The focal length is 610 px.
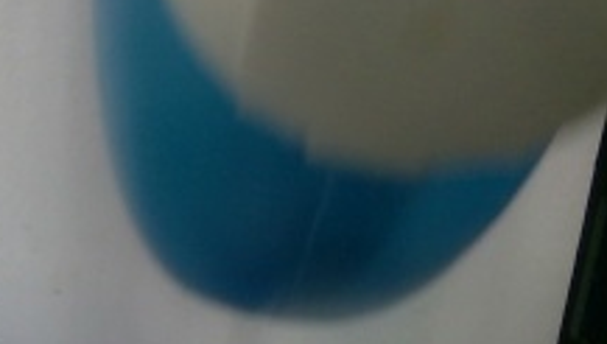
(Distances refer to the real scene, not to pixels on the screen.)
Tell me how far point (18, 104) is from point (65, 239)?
61mm

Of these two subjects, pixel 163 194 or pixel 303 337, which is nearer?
pixel 163 194

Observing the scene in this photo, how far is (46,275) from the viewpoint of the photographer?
0.843 ft

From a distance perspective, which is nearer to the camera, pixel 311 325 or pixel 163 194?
pixel 163 194

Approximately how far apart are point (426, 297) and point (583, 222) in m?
0.071

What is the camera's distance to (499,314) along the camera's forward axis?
0.276m

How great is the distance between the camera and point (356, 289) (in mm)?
268

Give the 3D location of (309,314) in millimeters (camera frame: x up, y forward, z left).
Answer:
(-63, 269, -2)

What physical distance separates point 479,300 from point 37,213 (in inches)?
7.69

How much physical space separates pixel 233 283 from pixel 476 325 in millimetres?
108

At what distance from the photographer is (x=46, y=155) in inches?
9.64

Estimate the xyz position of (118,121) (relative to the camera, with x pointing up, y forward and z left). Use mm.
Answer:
(21, 244, 76)

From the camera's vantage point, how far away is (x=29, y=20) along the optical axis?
23.2 cm

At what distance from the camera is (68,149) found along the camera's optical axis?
24.5cm

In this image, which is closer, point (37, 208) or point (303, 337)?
point (37, 208)

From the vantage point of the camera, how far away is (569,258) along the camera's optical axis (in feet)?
0.893

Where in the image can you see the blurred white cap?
(437, 1)

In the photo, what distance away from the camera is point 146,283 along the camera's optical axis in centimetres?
26.1
